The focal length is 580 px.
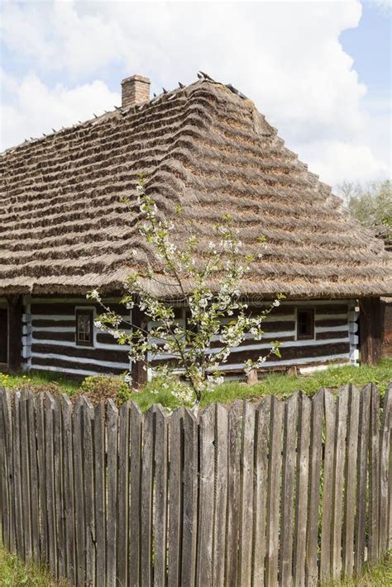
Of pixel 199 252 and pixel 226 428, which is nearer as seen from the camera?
pixel 226 428

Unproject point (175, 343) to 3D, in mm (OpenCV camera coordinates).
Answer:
(-202, 502, 5805)

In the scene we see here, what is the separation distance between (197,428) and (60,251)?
359 inches

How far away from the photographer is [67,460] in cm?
445

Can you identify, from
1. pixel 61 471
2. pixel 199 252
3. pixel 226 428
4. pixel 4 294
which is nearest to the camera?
pixel 226 428

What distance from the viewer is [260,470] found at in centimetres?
398

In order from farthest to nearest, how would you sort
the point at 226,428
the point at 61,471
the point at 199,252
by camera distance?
the point at 199,252 → the point at 61,471 → the point at 226,428

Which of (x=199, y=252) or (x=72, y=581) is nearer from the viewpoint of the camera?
(x=72, y=581)

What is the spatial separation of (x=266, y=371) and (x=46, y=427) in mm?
9371

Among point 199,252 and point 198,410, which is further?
point 199,252

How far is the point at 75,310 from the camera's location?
1317 centimetres

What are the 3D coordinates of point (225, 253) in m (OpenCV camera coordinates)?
(0.60, -0.81, 11.84)

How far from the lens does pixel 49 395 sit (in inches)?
180

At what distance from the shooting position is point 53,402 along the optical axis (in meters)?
4.51

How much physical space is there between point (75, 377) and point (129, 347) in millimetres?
2165

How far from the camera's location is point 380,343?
644 inches

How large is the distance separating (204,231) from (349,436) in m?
7.75

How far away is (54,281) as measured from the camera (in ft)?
38.1

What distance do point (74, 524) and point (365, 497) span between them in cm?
226

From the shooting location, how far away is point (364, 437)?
4.52 meters

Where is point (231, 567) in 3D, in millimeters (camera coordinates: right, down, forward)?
(240, 1830, 3889)

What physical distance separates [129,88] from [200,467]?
17.1 meters

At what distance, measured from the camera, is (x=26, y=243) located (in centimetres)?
1370
